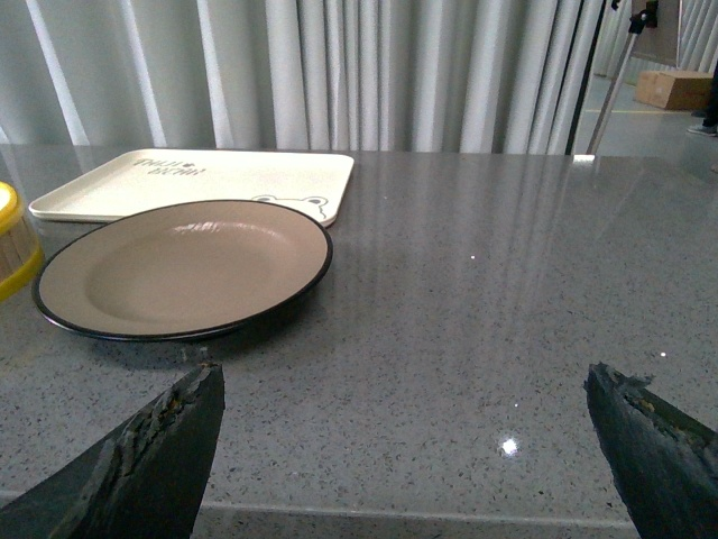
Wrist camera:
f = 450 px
[INFO] the plate at 191,270 forward distance from tips along the approach axis: 26.6 cm
[INFO] L/R of the plate at 191,270 w.r.t. gripper: left
